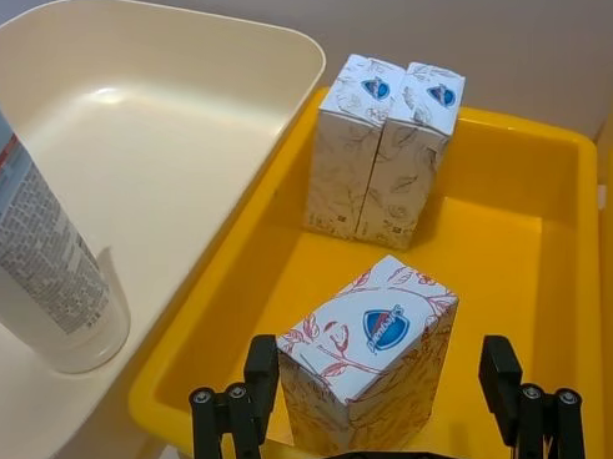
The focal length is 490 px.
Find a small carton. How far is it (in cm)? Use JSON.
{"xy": [361, 364], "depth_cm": 17.0}
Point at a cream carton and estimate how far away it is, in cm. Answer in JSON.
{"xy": [352, 115], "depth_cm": 25.4}
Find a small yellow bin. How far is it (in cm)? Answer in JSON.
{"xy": [507, 231], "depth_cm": 34.1}
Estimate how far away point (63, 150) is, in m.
0.386
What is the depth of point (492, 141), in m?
0.315
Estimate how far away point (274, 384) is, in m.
0.156
